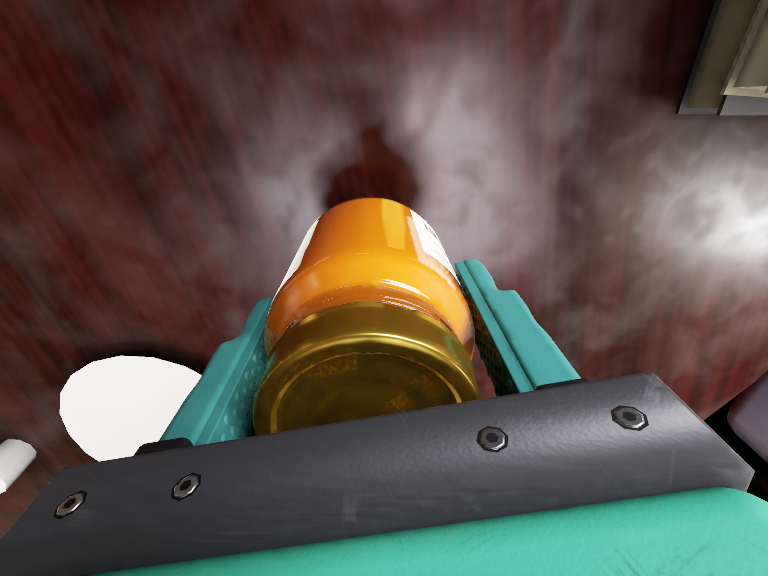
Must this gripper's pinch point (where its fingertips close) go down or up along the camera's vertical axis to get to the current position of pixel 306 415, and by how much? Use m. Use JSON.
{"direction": "down", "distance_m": 0.027}

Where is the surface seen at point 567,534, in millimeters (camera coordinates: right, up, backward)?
(22, -29, -42)

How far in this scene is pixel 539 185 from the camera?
8.62 inches

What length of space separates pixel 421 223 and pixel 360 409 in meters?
0.087

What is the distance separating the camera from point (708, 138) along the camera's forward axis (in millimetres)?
209

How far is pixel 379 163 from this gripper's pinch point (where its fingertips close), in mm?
97

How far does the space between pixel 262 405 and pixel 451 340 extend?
0.162 ft

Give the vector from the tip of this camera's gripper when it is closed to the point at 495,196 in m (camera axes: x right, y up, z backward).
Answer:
(0.074, 0.061, -0.069)

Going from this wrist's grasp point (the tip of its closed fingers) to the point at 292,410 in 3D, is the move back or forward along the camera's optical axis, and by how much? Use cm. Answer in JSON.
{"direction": "back", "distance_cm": 6.2}

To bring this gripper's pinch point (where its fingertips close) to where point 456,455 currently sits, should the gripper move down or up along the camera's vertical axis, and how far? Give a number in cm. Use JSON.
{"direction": "down", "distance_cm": 2.0}

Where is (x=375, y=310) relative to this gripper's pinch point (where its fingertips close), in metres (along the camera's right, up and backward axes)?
(0.004, 0.000, 0.064)

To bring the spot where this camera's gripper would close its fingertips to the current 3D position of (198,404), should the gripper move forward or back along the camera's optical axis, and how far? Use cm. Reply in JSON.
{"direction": "back", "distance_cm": 5.5}

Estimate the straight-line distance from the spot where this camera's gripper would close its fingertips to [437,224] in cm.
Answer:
9.7

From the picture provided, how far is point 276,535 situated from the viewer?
0.050 meters

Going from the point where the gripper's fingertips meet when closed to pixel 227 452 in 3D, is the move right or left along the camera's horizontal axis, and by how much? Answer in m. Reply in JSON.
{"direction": "left", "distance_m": 0.022}

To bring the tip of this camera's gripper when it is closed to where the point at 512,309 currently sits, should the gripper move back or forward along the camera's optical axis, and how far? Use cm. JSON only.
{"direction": "back", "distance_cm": 4.5}

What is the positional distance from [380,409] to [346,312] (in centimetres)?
2.6

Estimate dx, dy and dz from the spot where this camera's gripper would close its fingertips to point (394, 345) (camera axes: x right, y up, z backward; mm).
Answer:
(8, -8, 72)

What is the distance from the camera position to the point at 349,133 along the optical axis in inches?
8.01

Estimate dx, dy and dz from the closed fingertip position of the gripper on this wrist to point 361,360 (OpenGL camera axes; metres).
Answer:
(0.000, -0.012, 0.068)
